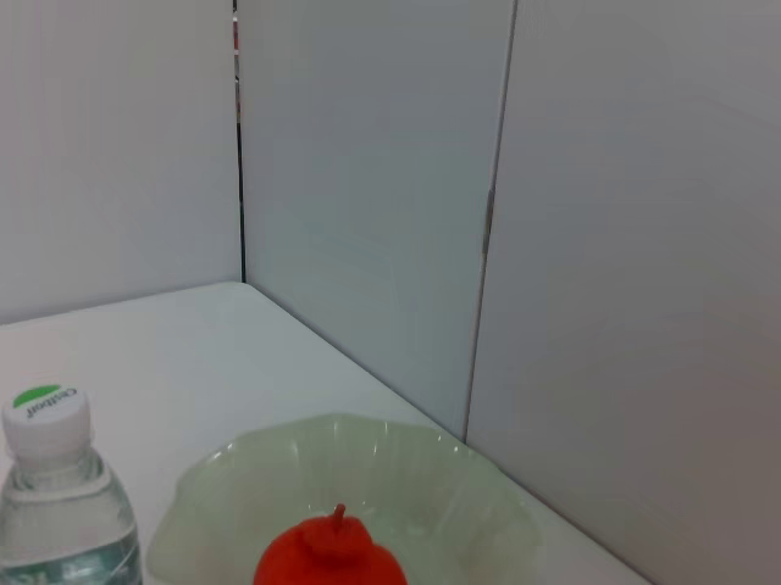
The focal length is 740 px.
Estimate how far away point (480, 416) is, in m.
0.58
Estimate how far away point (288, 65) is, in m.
0.71
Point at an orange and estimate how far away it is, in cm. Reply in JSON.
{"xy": [331, 555], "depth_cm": 38.8}
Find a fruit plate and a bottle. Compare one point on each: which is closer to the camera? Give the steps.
Fruit plate: at (403, 477), depth ~ 51.2 cm
Bottle: at (55, 500), depth ~ 30.8 cm
Compare the depths: 30.8 < 51.2
Closer: bottle
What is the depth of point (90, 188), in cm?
75.4
